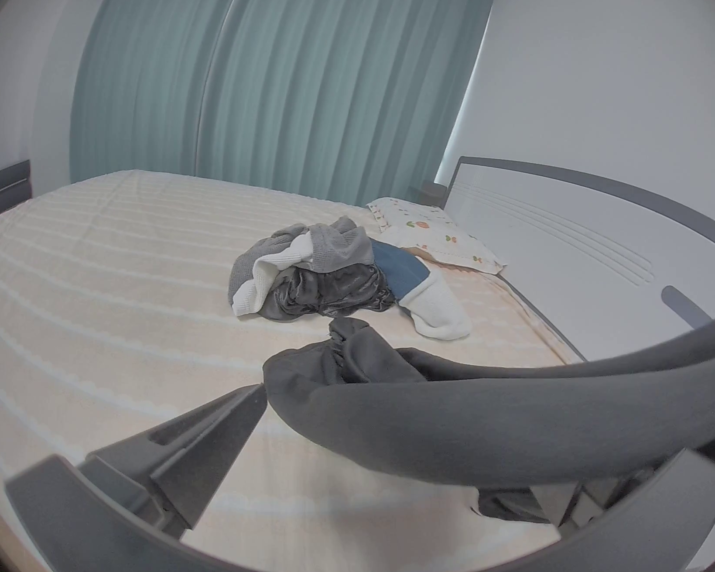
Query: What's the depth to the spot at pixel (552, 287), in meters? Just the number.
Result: 0.521
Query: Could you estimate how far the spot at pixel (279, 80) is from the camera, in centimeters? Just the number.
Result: 107.3
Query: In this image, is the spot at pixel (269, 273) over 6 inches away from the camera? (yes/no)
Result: yes
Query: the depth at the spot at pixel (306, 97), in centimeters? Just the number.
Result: 115.2
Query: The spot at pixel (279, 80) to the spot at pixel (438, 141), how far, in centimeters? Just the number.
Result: 113.8
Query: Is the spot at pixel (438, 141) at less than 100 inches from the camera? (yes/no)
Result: yes
